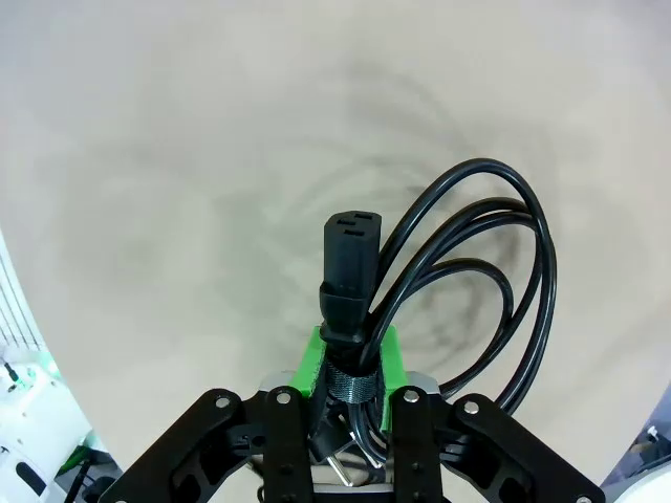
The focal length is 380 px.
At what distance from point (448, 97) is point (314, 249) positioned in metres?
0.107

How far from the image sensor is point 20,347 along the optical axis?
0.455 m

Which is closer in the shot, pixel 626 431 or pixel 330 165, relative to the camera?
pixel 330 165

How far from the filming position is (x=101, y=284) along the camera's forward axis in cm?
22.5

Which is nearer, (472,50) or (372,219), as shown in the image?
(372,219)

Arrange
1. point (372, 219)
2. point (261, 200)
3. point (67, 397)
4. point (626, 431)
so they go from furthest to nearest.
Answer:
point (67, 397)
point (626, 431)
point (261, 200)
point (372, 219)

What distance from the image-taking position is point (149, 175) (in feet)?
0.633

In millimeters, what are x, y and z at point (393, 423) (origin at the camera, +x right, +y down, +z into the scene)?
(15, 42, 92)

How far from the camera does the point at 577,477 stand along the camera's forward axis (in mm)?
67

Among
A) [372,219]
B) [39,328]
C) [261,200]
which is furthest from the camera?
[39,328]

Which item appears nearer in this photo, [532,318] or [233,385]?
[532,318]

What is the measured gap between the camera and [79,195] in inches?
7.80

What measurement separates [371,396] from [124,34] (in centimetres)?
21.7

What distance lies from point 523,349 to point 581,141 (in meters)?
0.140

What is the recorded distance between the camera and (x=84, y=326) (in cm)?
24.2

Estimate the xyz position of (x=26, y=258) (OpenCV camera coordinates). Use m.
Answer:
(-0.232, -0.001, 0.220)

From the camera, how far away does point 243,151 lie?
0.186 meters

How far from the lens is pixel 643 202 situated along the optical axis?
186 mm

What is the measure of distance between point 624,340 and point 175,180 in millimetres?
329

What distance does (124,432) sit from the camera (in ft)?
0.977

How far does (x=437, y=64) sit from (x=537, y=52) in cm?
5.5

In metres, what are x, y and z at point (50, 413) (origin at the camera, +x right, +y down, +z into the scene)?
(-0.434, 0.234, 0.431)

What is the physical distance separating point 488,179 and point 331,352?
0.397 feet
